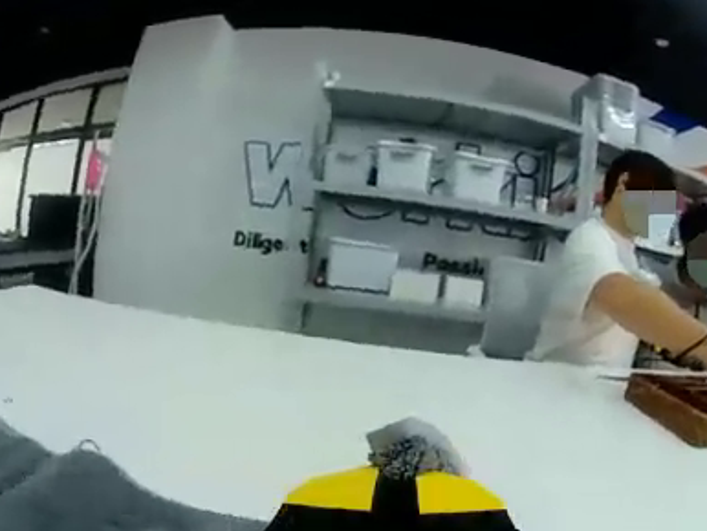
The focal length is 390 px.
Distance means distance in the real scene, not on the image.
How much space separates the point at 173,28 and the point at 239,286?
2158 mm

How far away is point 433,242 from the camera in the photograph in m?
2.52

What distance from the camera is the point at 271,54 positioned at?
2.54 m

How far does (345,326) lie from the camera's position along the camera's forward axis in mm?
2468

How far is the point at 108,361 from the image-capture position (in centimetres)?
53.1

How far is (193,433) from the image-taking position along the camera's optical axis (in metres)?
0.38

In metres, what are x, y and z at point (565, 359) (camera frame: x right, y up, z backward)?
(0.565, -0.248, -0.905)

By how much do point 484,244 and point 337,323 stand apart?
1.10m

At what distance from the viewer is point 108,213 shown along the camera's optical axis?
2517 millimetres

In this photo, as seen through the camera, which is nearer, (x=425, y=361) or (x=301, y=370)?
(x=301, y=370)

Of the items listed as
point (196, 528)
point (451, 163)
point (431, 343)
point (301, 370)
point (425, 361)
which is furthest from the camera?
point (431, 343)

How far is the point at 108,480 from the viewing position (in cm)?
23.1

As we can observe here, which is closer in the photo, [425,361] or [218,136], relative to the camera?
[425,361]

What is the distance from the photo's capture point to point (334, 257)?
2162 mm

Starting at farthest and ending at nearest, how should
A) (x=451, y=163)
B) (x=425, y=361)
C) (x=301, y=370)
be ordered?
(x=451, y=163), (x=425, y=361), (x=301, y=370)

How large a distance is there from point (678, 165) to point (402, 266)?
2022mm

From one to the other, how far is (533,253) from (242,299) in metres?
2.03

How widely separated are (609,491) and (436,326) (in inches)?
85.15

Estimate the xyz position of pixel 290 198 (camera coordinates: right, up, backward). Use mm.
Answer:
(-428, 453, -2571)

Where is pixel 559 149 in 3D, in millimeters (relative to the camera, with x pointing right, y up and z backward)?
(1378, 817, -2283)

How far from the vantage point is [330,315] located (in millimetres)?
2474

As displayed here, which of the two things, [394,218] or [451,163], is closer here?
[451,163]

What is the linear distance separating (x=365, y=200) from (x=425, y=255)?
0.54m
